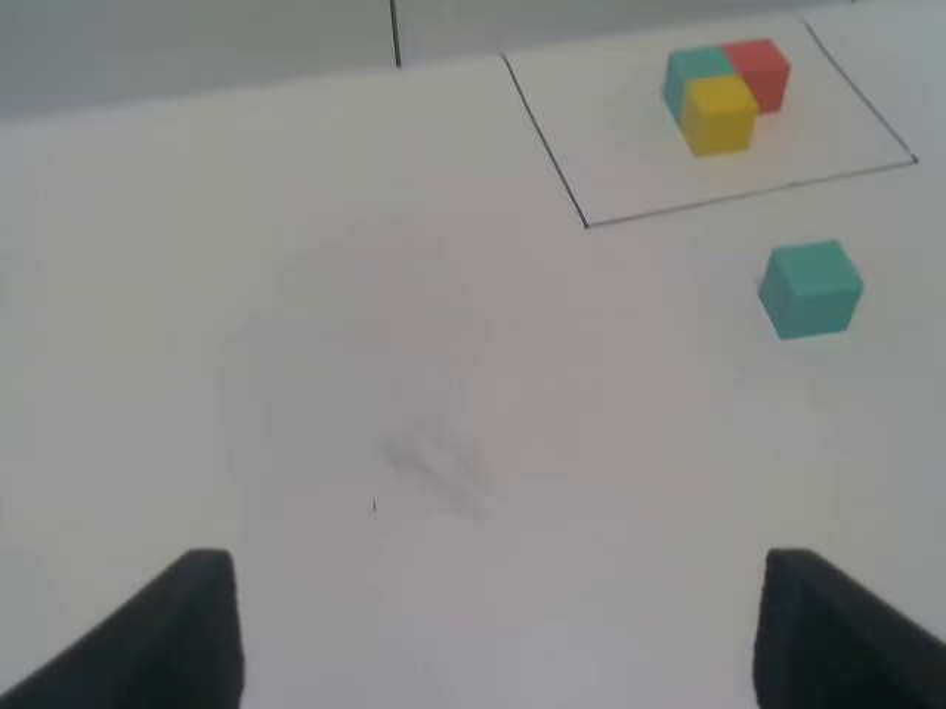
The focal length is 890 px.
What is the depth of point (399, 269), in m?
0.59
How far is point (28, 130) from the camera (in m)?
0.70
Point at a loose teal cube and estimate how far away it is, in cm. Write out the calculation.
Pixel: (812, 288)
Endpoints: (760, 297), (862, 281)
Span in pixels = sqrt((862 - 760)**2 + (297 - 281)**2) = 103 px
Physical span ~ 6.0 cm
Depth = focal length * physical span / span in pixels = 890 * 6.0 / 103 = 51.8 cm
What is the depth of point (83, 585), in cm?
44.7
